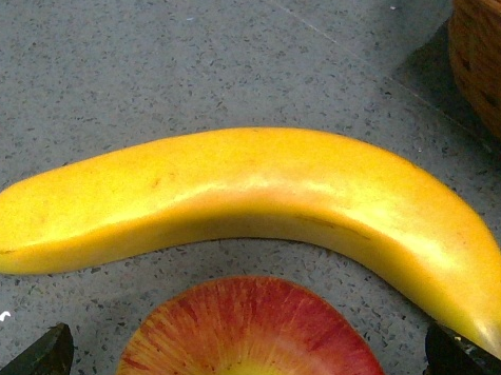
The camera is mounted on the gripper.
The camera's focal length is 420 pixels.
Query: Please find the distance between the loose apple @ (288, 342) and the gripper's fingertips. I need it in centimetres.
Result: 1.9 cm.
